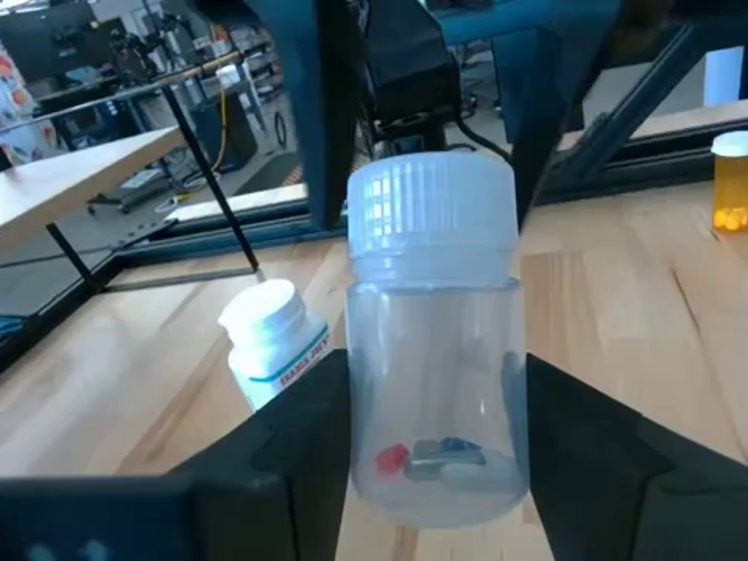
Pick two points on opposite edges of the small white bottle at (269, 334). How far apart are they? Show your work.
Actual size: about 4.6 cm
Edges: (231, 365), (304, 307)
Size in the image = sqrt((304 - 231)^2 + (365 - 307)^2) = 93 px
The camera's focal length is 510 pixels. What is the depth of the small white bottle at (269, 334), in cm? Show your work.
Distance = focal length * actual size / size in the image = 510 * 4.6 / 93 = 25.2 cm
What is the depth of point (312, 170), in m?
0.14
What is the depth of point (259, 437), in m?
0.07
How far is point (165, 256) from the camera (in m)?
0.56
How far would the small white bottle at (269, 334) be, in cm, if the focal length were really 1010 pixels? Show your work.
Distance = focal length * actual size / size in the image = 1010 * 4.6 / 93 = 50.0 cm
